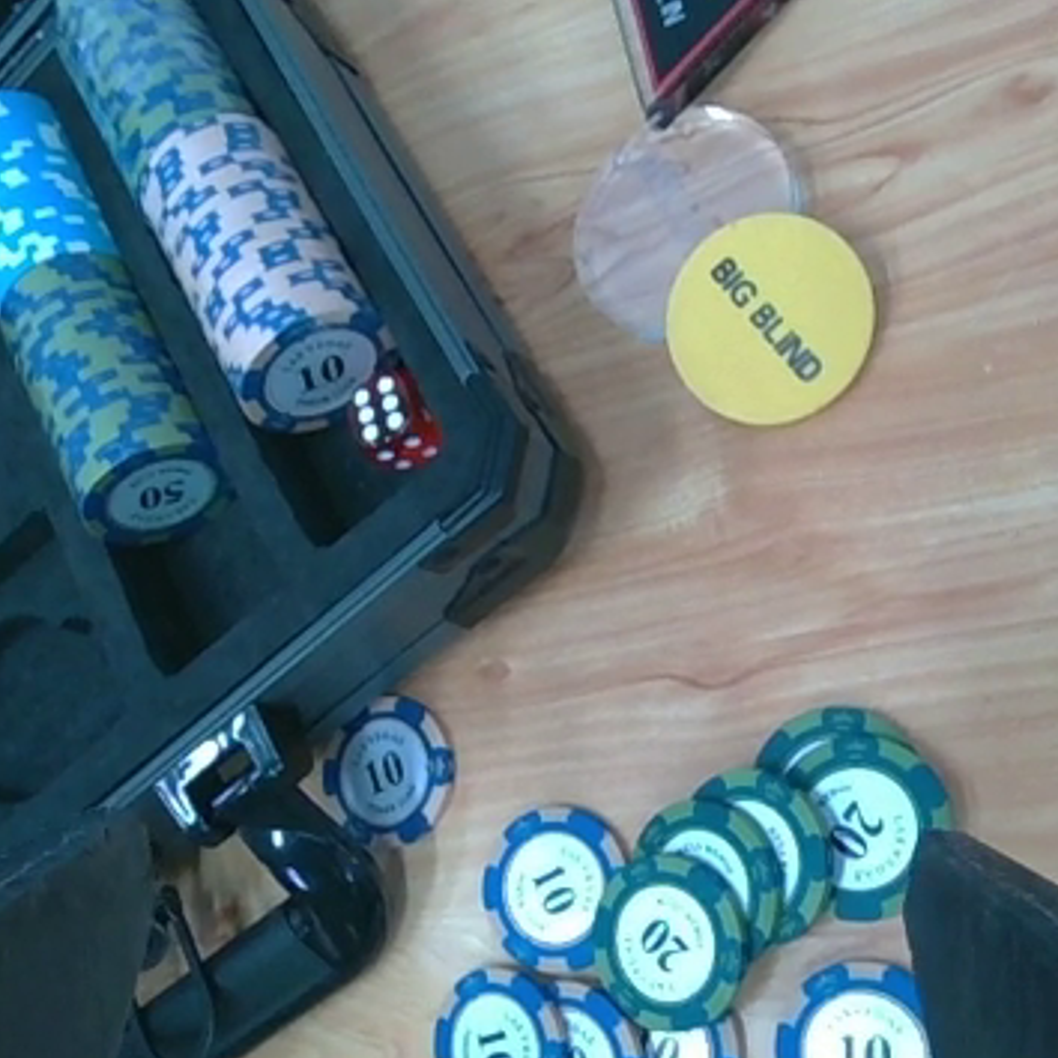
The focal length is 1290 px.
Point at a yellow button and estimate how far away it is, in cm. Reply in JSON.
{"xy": [775, 294], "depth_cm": 29.3}
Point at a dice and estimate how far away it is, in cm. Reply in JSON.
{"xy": [396, 425], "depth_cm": 29.4}
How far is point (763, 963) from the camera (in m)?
0.288
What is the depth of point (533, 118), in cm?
34.3
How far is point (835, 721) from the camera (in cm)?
28.4
